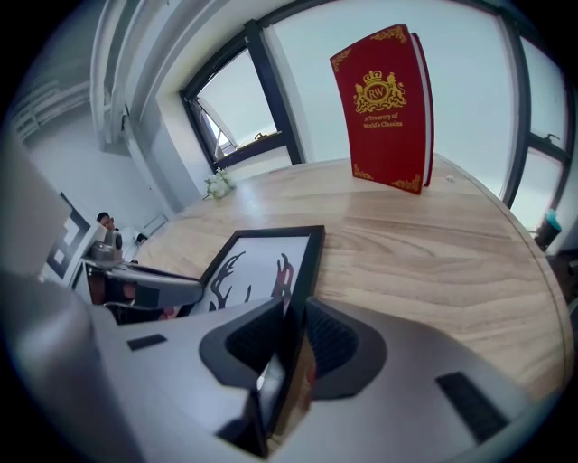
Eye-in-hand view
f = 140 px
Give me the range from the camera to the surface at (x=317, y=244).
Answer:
5.4 inches
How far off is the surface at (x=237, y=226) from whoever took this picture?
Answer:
10.9 inches
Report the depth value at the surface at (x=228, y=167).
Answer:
47.0 inches
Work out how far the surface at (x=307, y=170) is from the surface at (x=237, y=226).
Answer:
13.2 inches
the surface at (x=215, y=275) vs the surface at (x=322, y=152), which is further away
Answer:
the surface at (x=322, y=152)
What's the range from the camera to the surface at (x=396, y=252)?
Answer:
4.7 inches
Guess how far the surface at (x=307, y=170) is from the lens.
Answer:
18.7 inches
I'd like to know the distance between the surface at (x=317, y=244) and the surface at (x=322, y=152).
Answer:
36.1 inches
